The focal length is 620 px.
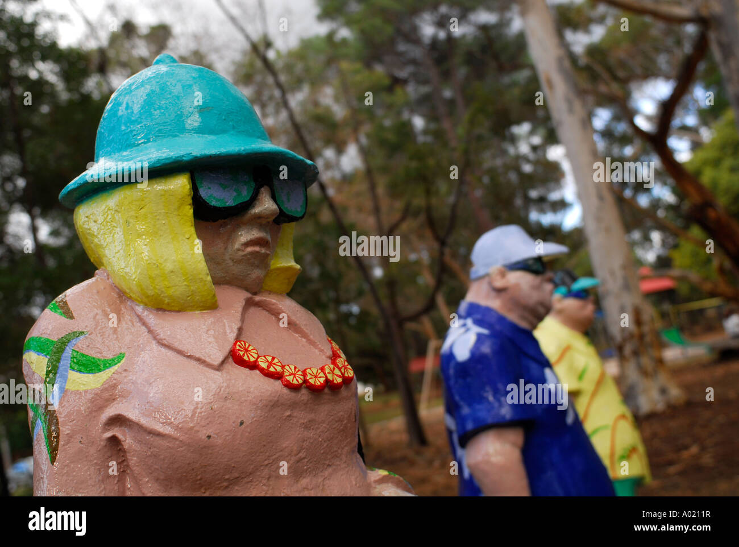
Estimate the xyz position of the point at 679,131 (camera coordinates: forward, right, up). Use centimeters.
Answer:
(1570, 783, 359)

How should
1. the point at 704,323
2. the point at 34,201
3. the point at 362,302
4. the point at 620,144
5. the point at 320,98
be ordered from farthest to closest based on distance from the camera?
the point at 704,323 > the point at 620,144 > the point at 362,302 > the point at 320,98 > the point at 34,201

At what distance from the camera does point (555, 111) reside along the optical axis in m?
8.60

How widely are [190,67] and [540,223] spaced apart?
55.8ft

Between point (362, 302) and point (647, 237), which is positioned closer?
point (362, 302)

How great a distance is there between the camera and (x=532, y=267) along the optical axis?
291 centimetres

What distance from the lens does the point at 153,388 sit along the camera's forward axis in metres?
1.58

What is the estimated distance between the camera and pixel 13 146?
734 centimetres

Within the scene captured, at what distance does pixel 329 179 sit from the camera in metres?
12.9

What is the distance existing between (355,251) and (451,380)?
15.7 ft

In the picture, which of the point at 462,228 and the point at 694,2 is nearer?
the point at 694,2

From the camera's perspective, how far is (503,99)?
46.0 feet

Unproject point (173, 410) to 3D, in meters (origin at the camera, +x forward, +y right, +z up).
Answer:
(1.55, -0.49, -0.34)

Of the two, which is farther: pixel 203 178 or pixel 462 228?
pixel 462 228

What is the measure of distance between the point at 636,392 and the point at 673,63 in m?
8.86

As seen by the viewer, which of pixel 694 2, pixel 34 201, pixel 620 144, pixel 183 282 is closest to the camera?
pixel 183 282

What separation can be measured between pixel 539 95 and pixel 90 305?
4243 mm

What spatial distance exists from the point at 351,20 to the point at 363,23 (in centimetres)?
25

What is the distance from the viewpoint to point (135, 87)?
1827 millimetres

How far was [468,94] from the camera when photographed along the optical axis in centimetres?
1251

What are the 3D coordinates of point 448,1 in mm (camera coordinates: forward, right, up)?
(15391, 1954, 6751)

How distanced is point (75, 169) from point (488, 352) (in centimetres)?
585

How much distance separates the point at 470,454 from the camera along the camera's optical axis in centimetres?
253
